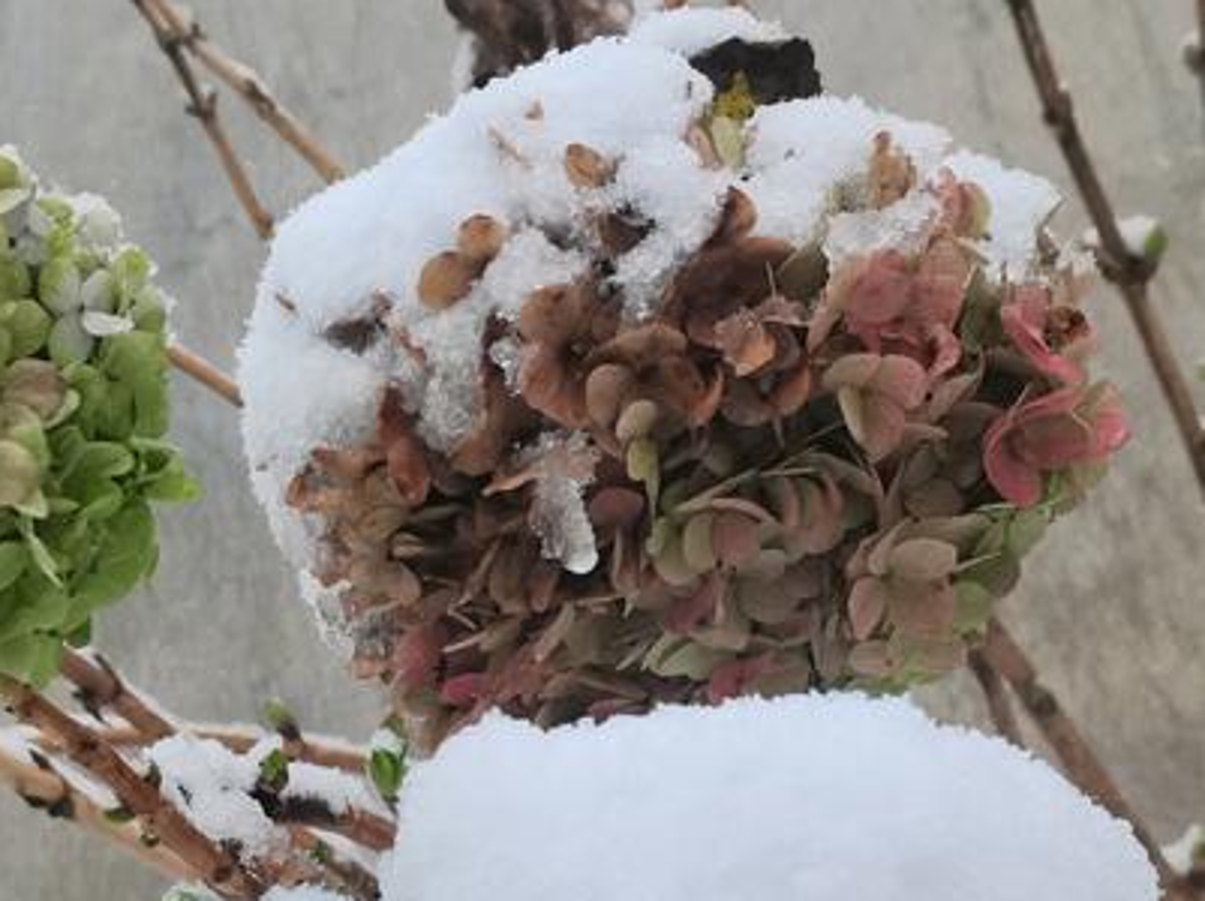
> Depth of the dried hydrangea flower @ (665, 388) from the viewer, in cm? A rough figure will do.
The dried hydrangea flower @ (665, 388) sits about 40 cm away.
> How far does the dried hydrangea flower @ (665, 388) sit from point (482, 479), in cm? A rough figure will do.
~3 cm
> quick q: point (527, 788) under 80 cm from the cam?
Yes.
